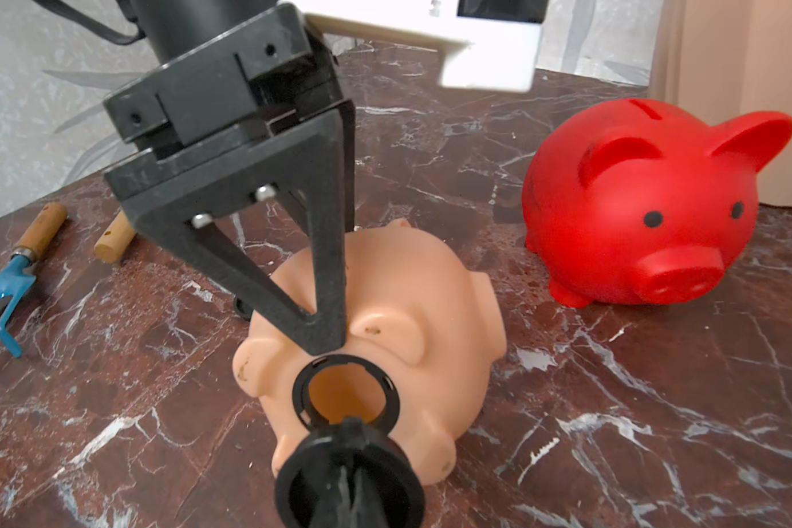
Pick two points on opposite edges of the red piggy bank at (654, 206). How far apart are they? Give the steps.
Actual size ≈ 10.0 cm
Endpoints: (645, 303), (664, 102)
Apparent size = √((664 - 645)² + (303 - 102)²) = 202 px
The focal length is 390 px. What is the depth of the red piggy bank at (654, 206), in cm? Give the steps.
Depth = focal length × actual size / apparent size = 390 × 10.0 / 202 = 19.3 cm
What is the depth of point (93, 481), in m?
0.226
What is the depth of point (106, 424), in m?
0.251
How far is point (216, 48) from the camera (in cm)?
10.8
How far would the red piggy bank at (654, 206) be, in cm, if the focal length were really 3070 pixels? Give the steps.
Depth = focal length × actual size / apparent size = 3070 × 10.0 / 202 = 152.0 cm
